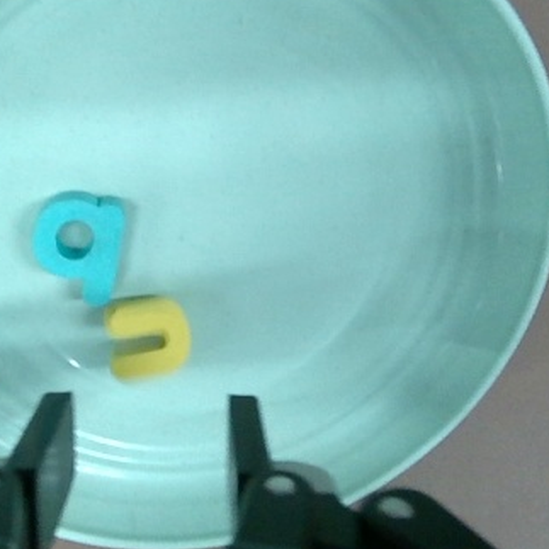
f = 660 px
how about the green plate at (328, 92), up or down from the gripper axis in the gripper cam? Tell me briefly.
Up.

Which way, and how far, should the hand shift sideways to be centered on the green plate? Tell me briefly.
Looks like 4.8 cm to the right.

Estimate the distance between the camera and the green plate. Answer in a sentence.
It's about 18.6 cm away.

